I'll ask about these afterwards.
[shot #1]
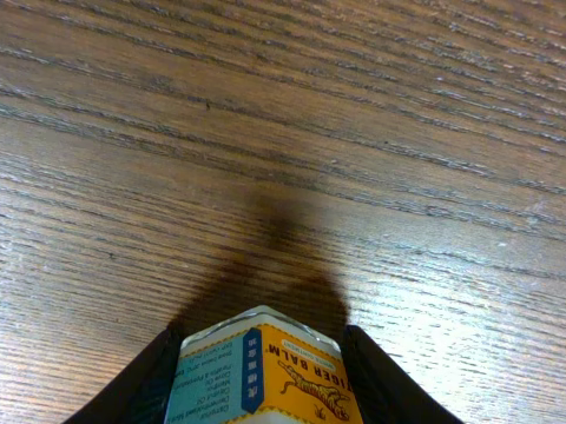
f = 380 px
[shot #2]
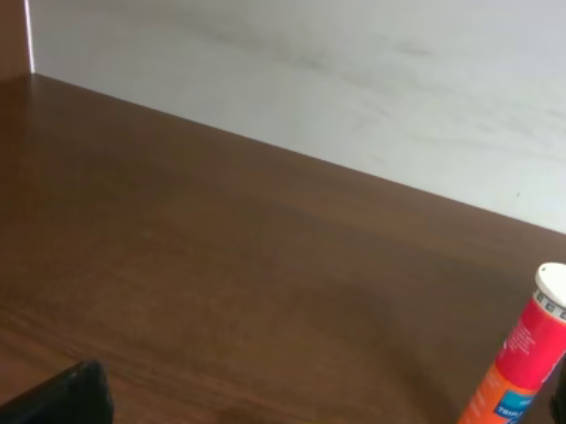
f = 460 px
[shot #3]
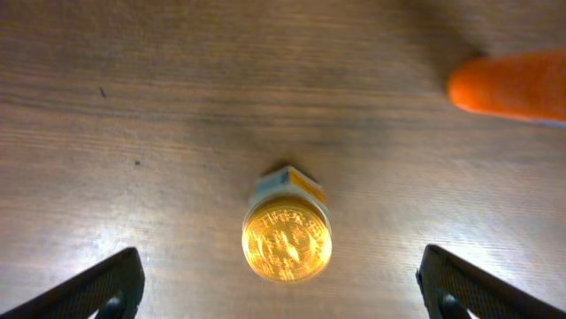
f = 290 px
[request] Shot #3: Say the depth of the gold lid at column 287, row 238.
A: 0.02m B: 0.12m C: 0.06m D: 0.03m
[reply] B
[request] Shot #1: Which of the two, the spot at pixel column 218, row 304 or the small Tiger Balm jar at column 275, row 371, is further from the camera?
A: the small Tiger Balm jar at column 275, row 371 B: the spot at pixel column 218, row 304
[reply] B
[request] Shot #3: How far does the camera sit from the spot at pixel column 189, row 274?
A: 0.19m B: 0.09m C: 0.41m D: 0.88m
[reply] A
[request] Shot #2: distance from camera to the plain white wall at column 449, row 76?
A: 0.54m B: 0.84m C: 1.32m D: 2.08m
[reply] A
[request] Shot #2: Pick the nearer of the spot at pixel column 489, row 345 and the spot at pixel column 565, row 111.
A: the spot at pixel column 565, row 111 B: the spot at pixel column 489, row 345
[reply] B
